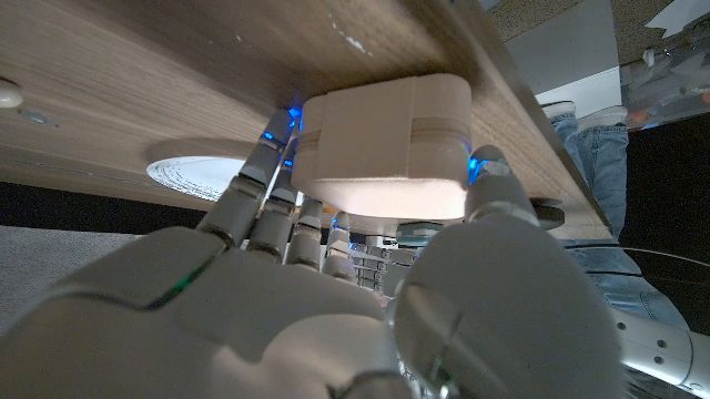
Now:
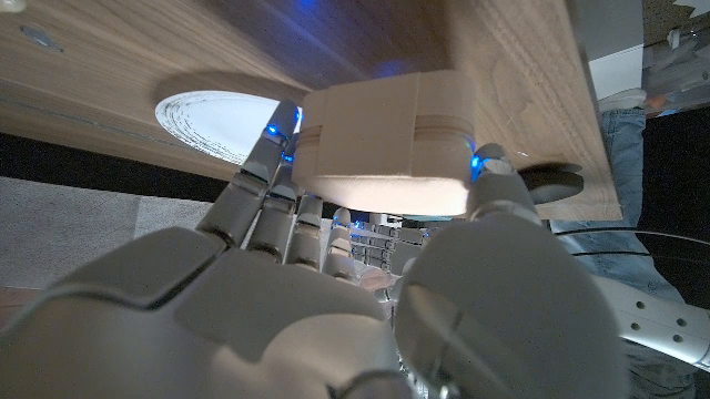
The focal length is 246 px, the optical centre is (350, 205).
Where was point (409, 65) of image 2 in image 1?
hidden
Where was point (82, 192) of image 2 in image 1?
[75, 235]
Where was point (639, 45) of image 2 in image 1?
[615, 67]
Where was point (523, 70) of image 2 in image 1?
[487, 136]
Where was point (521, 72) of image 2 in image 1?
[487, 137]
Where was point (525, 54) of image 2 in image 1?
[487, 126]
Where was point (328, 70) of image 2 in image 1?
hidden
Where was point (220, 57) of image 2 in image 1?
[206, 128]
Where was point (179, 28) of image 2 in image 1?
[166, 110]
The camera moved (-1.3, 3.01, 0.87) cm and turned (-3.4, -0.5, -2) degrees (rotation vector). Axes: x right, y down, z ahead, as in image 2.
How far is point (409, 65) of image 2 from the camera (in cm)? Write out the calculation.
In image 1: hidden, so can't triangulate
Estimated depth: about 16.8 cm
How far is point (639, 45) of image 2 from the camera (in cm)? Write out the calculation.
In image 1: (615, 67)
Lens distortion: small, but non-square pixels can throw off triangulation
Estimated depth: about 82.3 cm
